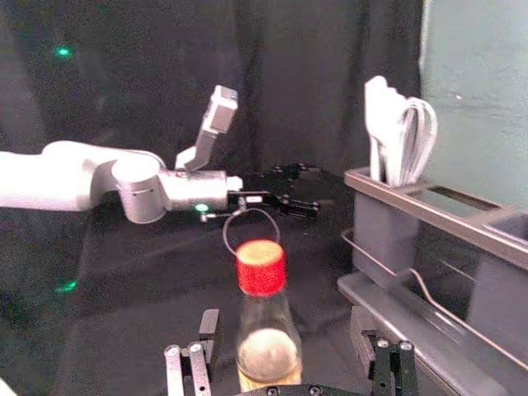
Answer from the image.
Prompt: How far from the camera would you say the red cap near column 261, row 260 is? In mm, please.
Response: about 191 mm

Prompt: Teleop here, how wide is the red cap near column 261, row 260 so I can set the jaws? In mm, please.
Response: about 28 mm

